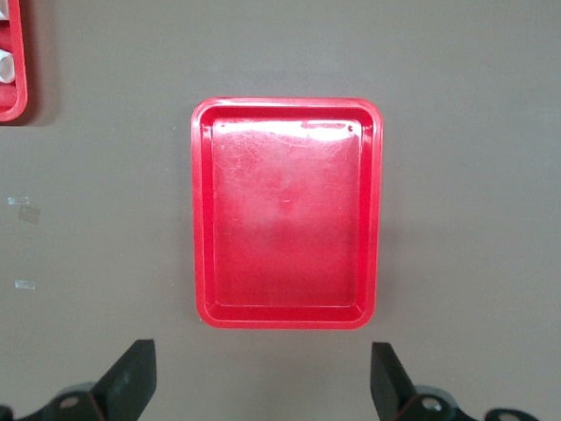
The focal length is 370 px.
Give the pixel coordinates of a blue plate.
Can't see any blue plate
